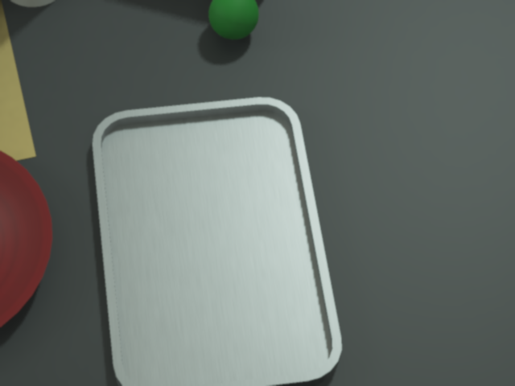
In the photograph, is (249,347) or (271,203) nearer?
(249,347)

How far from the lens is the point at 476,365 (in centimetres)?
103.1

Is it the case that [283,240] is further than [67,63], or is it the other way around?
[67,63]

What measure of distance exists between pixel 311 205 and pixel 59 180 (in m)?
0.204

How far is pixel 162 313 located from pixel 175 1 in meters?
0.307

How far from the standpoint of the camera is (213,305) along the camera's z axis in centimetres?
104.8

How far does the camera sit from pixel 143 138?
1126 mm

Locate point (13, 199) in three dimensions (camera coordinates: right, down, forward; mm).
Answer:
(-192, 5, 1082)

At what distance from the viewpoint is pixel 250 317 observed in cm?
104.3

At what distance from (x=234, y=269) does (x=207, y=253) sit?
0.084ft

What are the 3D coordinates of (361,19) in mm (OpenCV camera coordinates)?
(91, -151, 1202)

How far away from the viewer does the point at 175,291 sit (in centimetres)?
105.3

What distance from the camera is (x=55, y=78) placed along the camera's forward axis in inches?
45.66

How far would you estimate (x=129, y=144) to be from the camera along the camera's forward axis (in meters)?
1.123

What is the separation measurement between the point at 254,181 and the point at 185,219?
0.066 meters

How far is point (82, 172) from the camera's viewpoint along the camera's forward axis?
111.1cm
